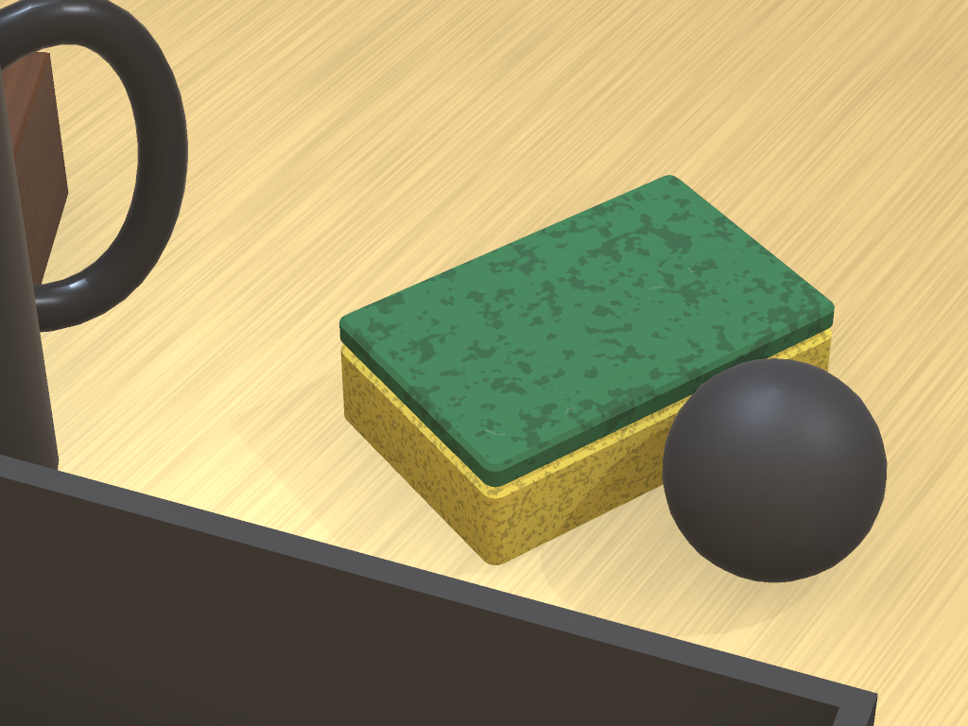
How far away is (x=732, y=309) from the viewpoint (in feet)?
1.780

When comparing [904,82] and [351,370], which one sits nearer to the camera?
[351,370]

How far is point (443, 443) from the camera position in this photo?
52.3 centimetres

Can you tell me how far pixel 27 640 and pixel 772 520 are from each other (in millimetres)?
137

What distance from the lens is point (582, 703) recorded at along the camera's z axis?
42.1 centimetres

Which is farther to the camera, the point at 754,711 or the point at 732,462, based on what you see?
the point at 732,462

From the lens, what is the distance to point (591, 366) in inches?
20.86

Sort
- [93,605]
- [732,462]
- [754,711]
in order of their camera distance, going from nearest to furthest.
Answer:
[754,711]
[93,605]
[732,462]

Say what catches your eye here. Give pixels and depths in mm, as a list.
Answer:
- ball (774, 470): 495 mm

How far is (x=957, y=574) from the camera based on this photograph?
52.5cm

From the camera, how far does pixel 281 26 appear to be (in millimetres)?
670

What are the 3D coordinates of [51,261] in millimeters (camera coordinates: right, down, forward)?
(-96, -23, 600)

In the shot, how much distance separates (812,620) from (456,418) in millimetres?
78

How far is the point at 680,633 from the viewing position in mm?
514

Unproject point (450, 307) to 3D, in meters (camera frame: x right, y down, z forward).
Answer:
(-0.007, -0.011, 0.544)

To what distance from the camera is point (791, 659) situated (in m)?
0.509

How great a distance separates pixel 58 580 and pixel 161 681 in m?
0.025

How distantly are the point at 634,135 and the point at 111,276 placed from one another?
147mm
